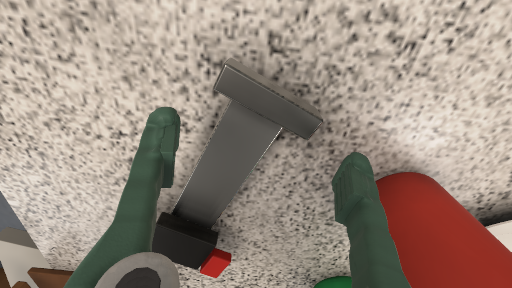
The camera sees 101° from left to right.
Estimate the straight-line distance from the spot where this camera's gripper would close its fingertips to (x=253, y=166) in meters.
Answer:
0.045

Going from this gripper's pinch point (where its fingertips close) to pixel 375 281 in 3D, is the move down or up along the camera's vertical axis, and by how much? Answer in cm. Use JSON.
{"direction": "down", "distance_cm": 4.1}

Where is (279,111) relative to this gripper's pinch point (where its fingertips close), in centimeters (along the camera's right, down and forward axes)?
(1.1, -2.3, -0.5)

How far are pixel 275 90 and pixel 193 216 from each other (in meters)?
0.152

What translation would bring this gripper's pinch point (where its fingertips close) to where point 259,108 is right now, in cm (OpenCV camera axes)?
(-0.2, -2.5, -0.5)

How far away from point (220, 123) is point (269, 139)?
0.128ft

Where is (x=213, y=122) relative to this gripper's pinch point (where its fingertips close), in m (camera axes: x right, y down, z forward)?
(-0.038, -0.021, 0.036)

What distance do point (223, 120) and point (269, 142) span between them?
3.9 cm

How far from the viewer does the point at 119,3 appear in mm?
132

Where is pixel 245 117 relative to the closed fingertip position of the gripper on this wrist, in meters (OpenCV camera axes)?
(-0.011, -0.023, 0.020)

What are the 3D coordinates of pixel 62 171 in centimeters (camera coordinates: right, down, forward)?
(-18.4, 2.6, 20.3)

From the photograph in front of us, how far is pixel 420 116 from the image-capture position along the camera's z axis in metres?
0.164

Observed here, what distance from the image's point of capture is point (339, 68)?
148mm

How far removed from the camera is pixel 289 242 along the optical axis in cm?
24.6

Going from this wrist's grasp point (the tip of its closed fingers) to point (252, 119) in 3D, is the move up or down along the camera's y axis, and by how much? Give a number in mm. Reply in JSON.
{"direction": "up", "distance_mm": 21}

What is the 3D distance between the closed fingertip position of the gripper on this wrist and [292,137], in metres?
0.049

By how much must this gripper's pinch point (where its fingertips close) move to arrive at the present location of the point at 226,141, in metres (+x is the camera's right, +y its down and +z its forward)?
(-0.027, -0.005, 0.031)

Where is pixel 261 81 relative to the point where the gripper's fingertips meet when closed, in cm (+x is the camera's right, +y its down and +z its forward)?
(-0.1, -4.0, -0.9)

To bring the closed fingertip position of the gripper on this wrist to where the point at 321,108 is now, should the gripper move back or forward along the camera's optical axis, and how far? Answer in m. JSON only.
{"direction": "forward", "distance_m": 0.027}

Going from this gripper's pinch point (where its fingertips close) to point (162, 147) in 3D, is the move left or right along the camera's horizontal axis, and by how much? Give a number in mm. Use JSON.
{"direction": "left", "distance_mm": 45}
